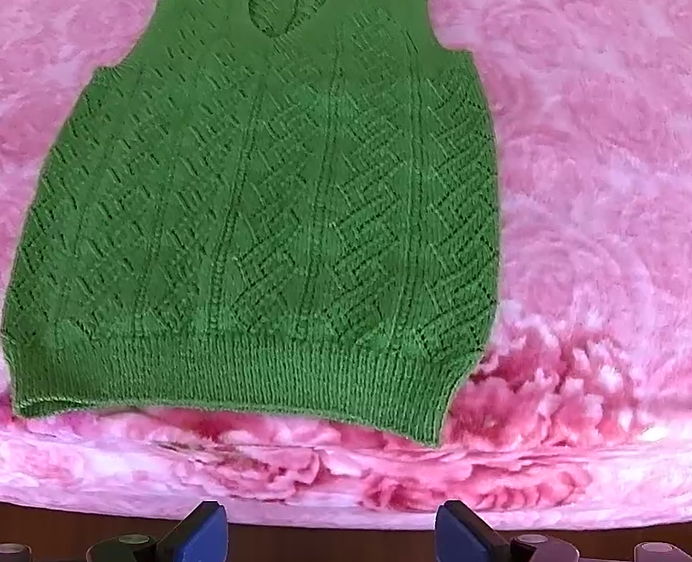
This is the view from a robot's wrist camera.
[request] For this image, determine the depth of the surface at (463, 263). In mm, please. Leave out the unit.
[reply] 422
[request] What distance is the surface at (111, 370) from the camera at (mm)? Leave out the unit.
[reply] 394
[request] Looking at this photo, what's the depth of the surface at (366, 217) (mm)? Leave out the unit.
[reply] 439
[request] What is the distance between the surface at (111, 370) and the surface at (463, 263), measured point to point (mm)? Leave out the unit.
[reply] 272
